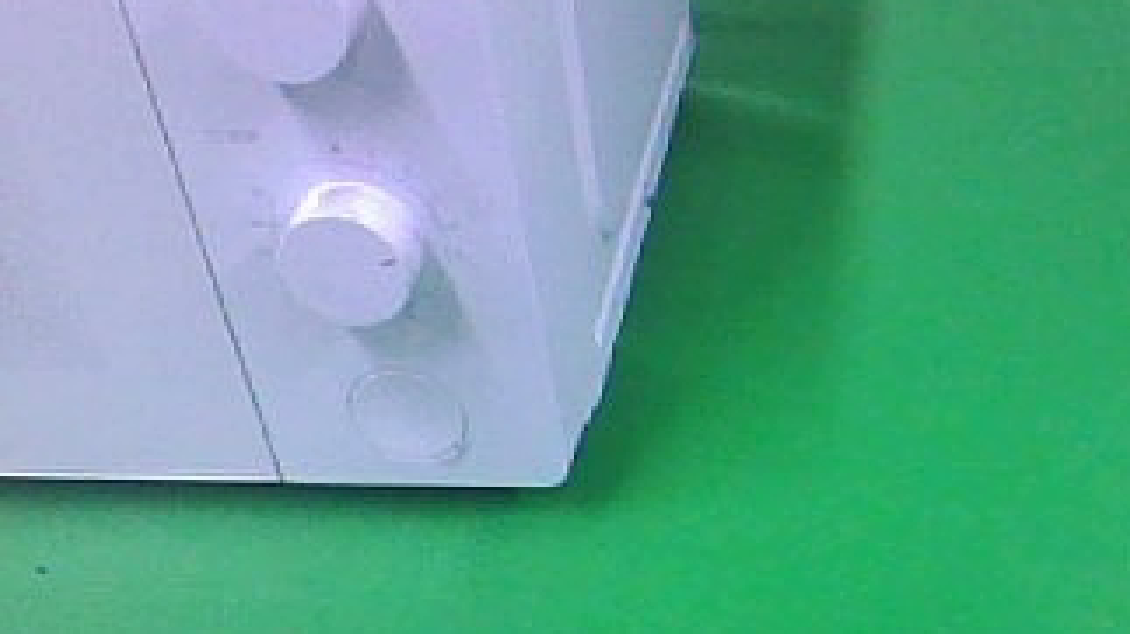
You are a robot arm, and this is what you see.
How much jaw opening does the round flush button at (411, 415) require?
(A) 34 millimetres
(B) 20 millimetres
A
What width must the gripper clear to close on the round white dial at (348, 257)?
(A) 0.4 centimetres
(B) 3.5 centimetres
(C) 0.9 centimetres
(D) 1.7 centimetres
B
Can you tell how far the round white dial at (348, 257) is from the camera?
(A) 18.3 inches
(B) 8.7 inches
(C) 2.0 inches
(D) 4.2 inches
A
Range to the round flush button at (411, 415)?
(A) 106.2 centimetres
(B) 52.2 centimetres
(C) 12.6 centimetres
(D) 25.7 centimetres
B
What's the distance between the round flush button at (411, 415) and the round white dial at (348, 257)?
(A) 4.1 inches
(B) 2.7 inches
B
